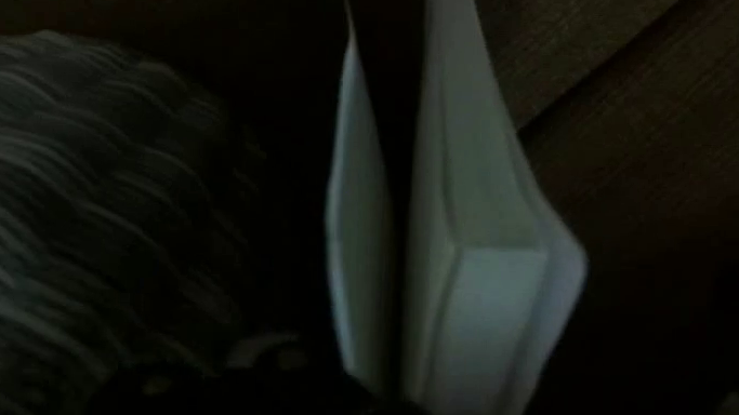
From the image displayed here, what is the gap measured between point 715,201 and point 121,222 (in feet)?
0.798

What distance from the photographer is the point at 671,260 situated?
13.27 inches

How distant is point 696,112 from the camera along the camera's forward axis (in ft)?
1.034

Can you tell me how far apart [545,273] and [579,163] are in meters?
0.234

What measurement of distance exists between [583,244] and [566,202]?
0.021 meters

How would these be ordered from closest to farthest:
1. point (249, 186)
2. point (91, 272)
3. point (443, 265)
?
point (443, 265), point (91, 272), point (249, 186)

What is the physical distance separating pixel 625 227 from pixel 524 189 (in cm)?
23.1

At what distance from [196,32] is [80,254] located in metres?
0.178

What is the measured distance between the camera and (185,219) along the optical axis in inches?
8.45

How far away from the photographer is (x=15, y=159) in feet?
0.589

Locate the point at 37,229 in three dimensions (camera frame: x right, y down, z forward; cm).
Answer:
(-6.7, 0.5, 16.2)

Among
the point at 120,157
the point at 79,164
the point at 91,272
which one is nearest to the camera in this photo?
the point at 91,272

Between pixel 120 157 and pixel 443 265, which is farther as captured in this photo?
pixel 120 157

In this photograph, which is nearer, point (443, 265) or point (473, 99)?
point (443, 265)

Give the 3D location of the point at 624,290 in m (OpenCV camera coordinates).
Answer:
(0.112, 0.036, 0.345)

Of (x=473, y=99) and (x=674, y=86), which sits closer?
(x=473, y=99)

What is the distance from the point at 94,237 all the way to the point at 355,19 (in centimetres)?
16.9

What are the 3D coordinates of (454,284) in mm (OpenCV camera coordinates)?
(12, 11, 109)

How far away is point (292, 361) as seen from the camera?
11.8 centimetres

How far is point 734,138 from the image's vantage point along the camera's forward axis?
1.038ft

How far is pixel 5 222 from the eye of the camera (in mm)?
156

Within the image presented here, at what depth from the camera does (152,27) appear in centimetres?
32.4

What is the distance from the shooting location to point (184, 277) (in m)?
0.190
